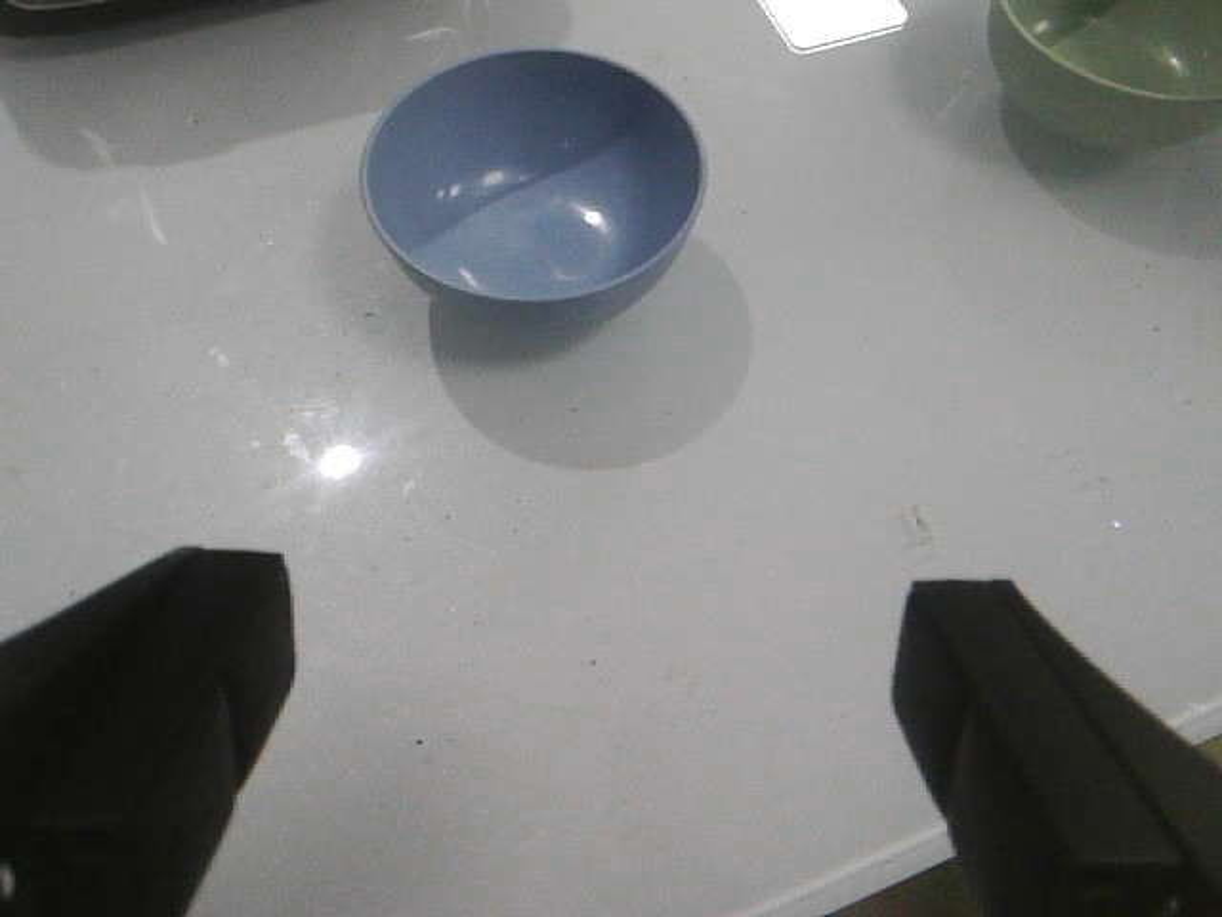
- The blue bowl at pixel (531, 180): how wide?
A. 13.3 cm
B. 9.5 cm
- A
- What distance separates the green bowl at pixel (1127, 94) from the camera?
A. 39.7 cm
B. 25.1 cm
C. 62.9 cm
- A
